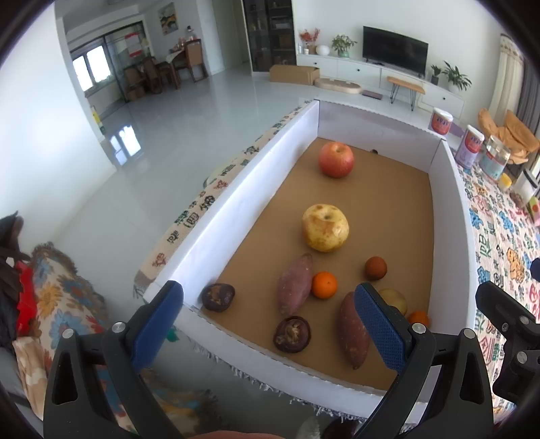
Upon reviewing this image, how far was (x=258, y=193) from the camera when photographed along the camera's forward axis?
0.30 meters

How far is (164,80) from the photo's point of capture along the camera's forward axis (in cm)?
311.2

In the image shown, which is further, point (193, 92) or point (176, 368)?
point (193, 92)

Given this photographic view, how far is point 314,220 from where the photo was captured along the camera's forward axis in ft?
0.84

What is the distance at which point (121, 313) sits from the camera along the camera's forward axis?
84.1 cm

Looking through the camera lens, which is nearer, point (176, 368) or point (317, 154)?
point (317, 154)

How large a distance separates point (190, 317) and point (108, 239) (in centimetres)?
143.5

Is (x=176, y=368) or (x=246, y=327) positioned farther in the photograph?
(x=176, y=368)

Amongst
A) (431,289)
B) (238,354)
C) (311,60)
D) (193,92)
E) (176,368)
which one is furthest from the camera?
(193,92)

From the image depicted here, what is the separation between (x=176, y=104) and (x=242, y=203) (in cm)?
305.0

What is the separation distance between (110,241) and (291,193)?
1360mm

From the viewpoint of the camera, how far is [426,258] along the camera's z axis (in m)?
0.26

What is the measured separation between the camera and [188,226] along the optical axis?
1.120 ft

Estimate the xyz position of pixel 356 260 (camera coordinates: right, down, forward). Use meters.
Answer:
(0.125, 0.051, 0.272)

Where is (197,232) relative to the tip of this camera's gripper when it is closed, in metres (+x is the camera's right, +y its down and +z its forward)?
(-0.071, -0.026, 0.075)

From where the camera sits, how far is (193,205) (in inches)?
14.47

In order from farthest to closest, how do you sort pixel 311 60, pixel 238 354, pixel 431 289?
pixel 311 60, pixel 431 289, pixel 238 354

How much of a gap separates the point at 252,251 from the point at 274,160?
0.448 ft

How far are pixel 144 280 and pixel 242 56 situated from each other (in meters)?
4.88

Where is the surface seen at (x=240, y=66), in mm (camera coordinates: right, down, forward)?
(-577, -3314, 3464)

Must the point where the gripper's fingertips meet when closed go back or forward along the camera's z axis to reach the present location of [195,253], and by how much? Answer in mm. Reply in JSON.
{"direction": "forward", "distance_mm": 73}

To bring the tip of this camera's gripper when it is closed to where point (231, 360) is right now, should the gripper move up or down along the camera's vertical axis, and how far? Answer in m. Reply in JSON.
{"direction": "down", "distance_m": 0.066}

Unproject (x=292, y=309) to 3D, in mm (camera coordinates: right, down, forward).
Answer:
(28, 94, 216)

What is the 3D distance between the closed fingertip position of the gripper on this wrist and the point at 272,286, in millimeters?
140

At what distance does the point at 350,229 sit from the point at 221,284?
0.20m

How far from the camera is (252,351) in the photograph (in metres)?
0.13

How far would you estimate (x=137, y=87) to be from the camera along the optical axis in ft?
10.48
